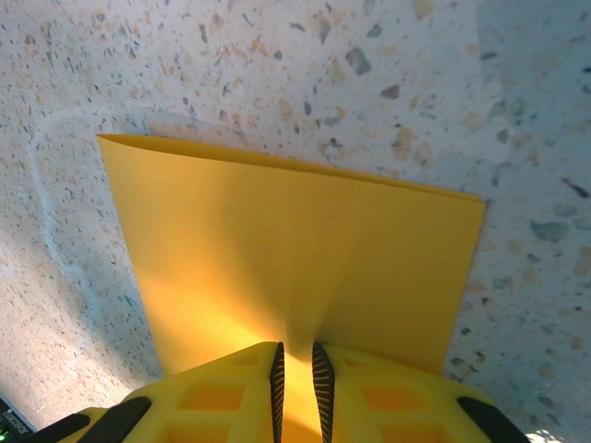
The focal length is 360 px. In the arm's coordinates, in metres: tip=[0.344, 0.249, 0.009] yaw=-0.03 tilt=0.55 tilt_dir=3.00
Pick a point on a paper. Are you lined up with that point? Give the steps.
Paper: at (255, 248)
Where the gripper would land: (303, 357)
Error right in the picture ≈ -0.013 m
Error up in the picture ≈ 0.029 m
Picture right, in the arm's axes = (cos(yaw), sin(yaw)) = (cos(-0.03), sin(-0.03)) = (1.000, -0.030)
Picture up, in the arm's axes = (-sin(yaw), cos(yaw)) = (0.030, 1.000)
Move = error right * picture right + error up * picture up = -0.013 * (1.000, -0.030) + 0.029 * (0.030, 1.000) = (-0.012, 0.029) m
Goal = tip + move = (0.344, 0.249) + (-0.012, 0.029) = (0.332, 0.278) m
Length of the move = sqrt((-0.012)^2 + 0.029^2) = 0.031 m
Lined up (within 0.02 m)? 0.031 >= 0.02, so no
